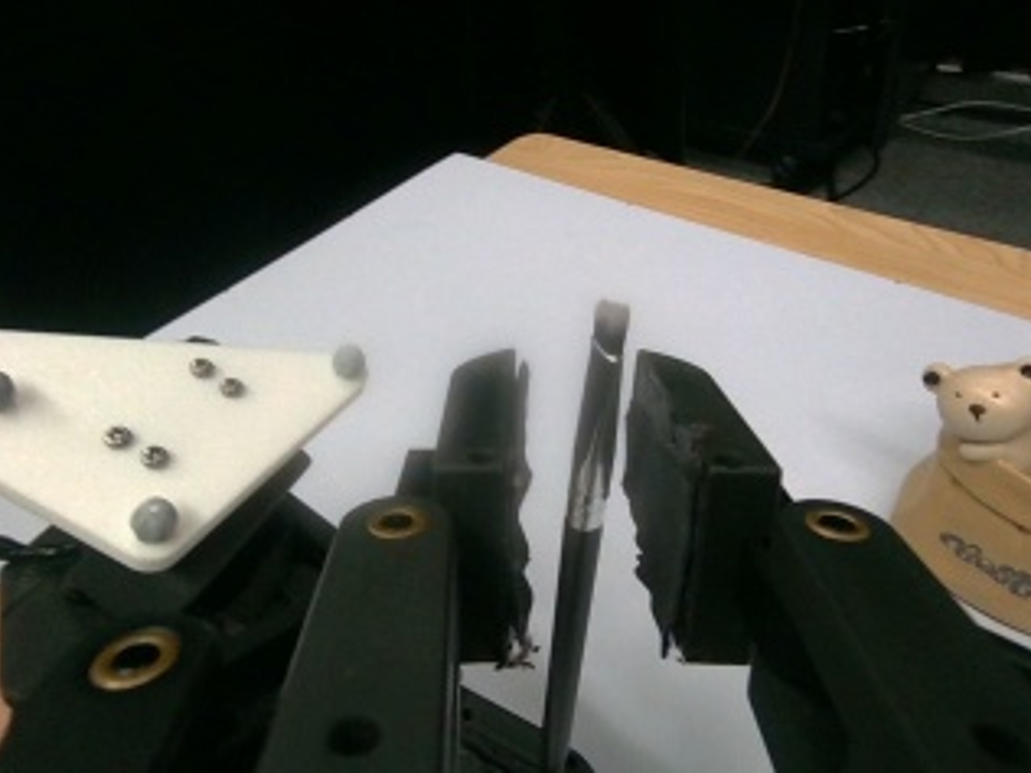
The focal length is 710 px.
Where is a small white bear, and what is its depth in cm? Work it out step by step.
Position in the image: (986, 393)
Endpoints: (985, 366), (985, 458)
Size in the image = 458 − 366 = 92 px
True size ≈ 3.1 cm
Depth = focal length × true size / size in the image = 710 × 3.1 / 92 = 23.9 cm
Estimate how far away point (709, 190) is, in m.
0.57
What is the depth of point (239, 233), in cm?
123.3
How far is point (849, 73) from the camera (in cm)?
157.8
